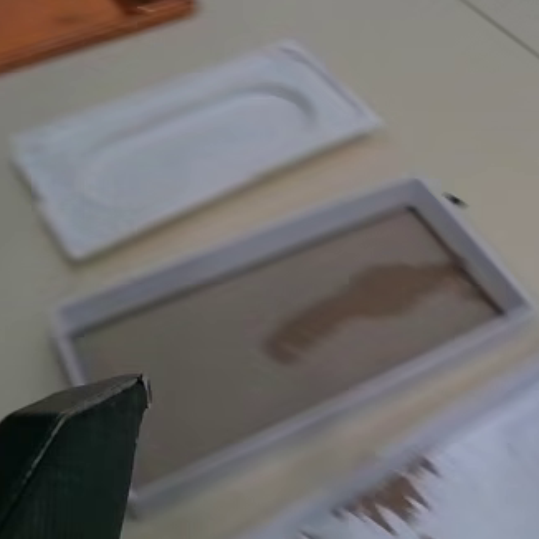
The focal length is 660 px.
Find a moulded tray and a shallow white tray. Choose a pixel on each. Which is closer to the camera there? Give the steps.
Moulded tray: at (267, 334), depth: about 29.4 cm
Shallow white tray: at (138, 161), depth: about 36.3 cm
Compare the depths: 29.4 < 36.3
Closer: moulded tray
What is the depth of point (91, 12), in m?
0.42
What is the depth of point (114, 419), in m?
0.09
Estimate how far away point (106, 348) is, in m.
0.29
